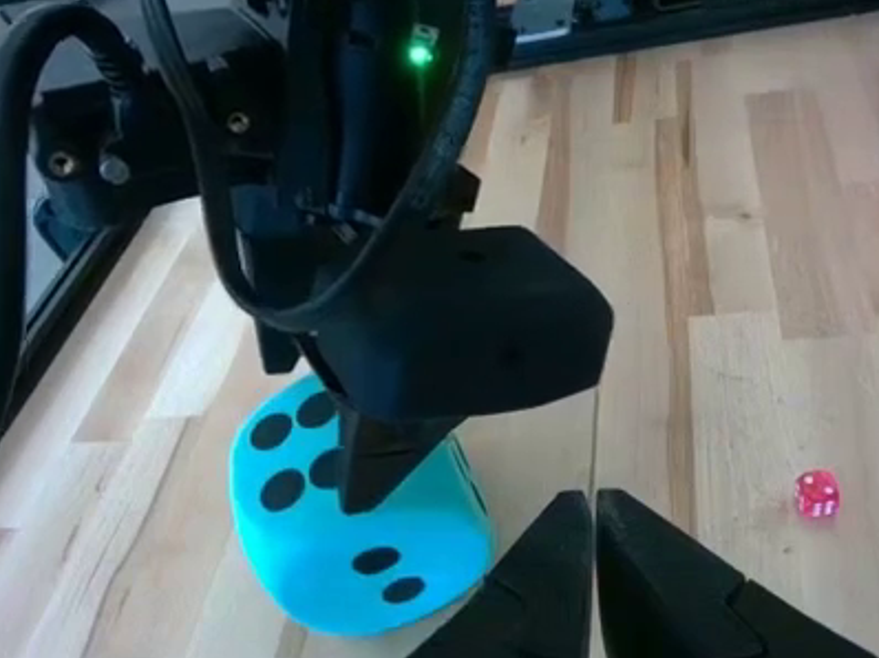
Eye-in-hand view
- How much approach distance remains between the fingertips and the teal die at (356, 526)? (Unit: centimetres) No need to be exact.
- 12 centimetres
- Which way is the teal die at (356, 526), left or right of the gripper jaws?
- left
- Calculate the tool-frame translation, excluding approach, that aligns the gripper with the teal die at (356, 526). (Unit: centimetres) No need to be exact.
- 7 centimetres left, 7 centimetres down
